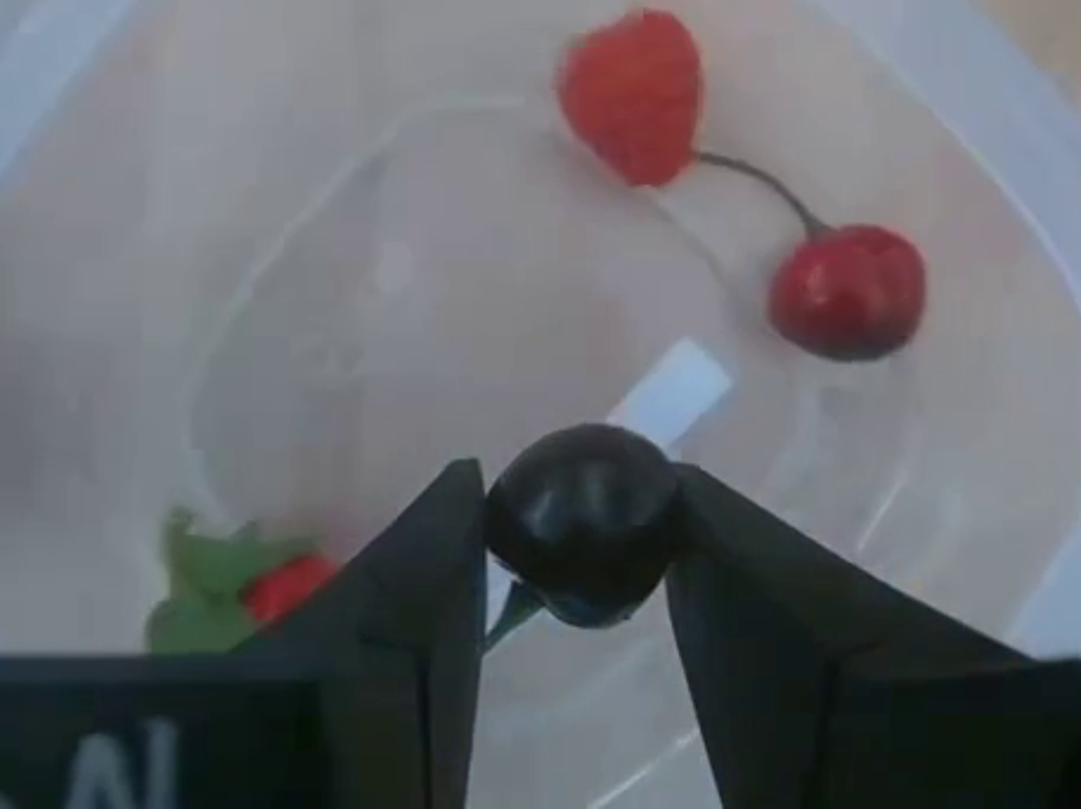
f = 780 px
true width of the strawberry at <630, 76>: 2.3 cm
the red cherry at <850, 280> depth: 12.4 cm
